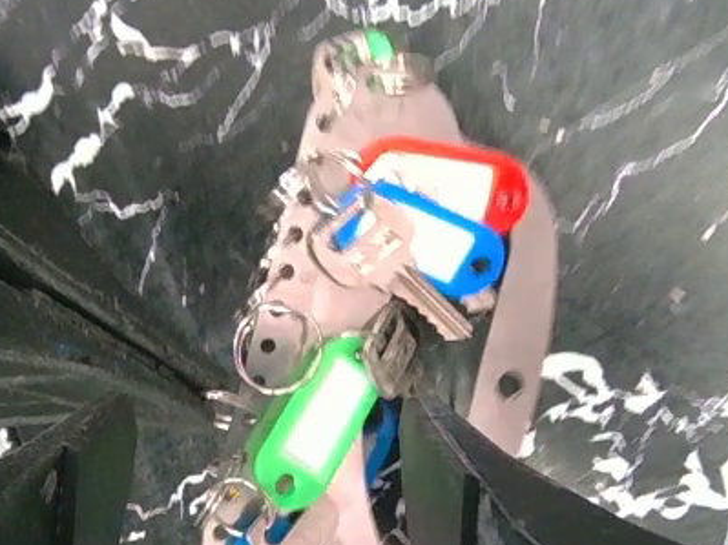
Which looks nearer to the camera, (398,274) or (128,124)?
(398,274)

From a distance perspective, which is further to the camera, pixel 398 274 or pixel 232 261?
pixel 232 261

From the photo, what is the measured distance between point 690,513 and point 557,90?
12.2cm

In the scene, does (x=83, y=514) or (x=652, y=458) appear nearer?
(x=83, y=514)

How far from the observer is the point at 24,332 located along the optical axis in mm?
144

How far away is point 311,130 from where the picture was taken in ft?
0.749

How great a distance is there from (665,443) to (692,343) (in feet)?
0.092

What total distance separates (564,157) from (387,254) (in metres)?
0.062

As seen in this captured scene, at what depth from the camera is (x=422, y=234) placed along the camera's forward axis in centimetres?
20.9

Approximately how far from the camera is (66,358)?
151mm

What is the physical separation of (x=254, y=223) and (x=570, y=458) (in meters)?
0.126

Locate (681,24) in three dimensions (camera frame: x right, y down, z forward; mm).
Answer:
(83, -65, 219)

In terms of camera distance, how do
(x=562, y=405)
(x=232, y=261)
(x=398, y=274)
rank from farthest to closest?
(x=232, y=261) → (x=562, y=405) → (x=398, y=274)

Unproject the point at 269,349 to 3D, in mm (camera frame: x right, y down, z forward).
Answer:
(-25, 20, 208)

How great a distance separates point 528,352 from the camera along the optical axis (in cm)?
22.8

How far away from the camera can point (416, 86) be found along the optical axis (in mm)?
234

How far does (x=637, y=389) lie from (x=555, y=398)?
22 millimetres

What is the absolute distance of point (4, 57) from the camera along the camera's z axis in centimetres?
31.7

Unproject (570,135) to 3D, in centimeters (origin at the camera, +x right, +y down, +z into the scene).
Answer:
(5.7, -3.8, 22.9)

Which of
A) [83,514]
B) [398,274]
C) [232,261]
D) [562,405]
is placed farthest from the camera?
[232,261]

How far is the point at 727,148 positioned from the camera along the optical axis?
214mm

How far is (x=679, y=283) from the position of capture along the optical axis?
0.218 meters
